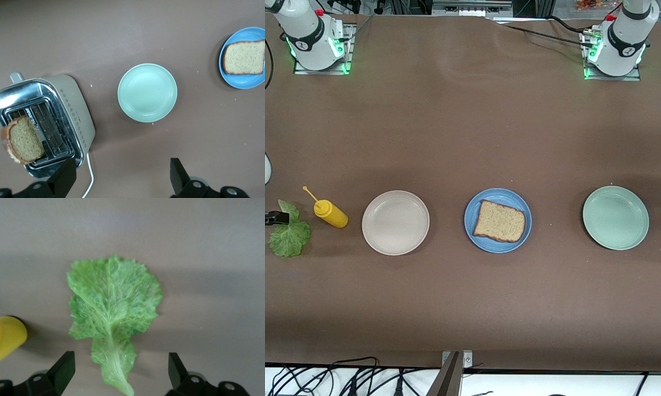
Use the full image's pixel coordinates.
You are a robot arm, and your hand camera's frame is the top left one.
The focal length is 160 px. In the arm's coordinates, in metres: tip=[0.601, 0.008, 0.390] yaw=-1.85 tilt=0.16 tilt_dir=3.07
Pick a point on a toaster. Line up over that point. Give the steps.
Toaster: pixel (45, 123)
Where the gripper would land: (126, 90)
Error right in the picture ≈ -0.199 m
Error up in the picture ≈ -0.048 m
Picture right, in the arm's axes = (cos(yaw), sin(yaw)) = (cos(-1.85), sin(-1.85)) = (-0.276, -0.961)
Picture up, in the arm's axes = (-sin(yaw), cos(yaw)) = (0.961, -0.276)
Move = error right × picture right + error up × picture up = -0.199 × (-0.276, -0.961) + (-0.048) × (0.961, -0.276) = (0.009, 0.204) m
New position = tip + move = (0.601, 0.008) + (0.009, 0.204) = (0.610, 0.212) m
Length of the move = √(0.009² + 0.204²) = 0.204 m
Lined up before the move (within 0.02 m)? 0.204 ≥ 0.02, so no
